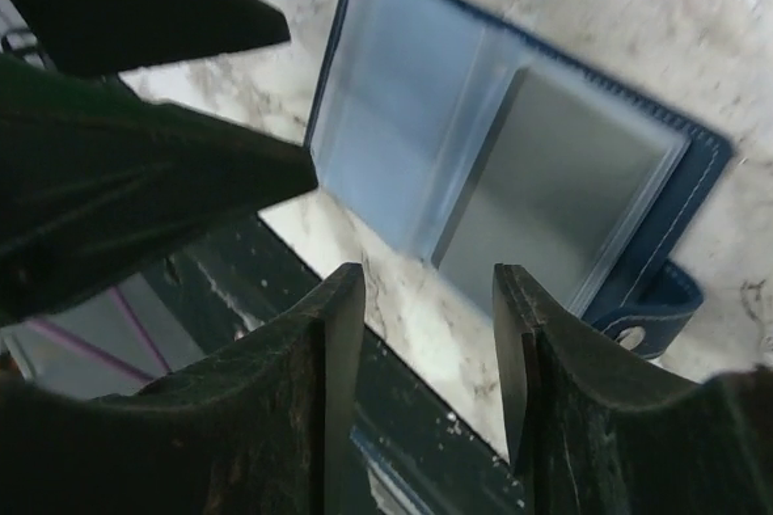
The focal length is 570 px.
Lining my fingers up with the dark grey VIP card at column 577, row 160 takes a sideways move of 5 cm right.
Along where the gripper points, the separation between its tips and the dark grey VIP card at column 577, row 160 is 4 cm.
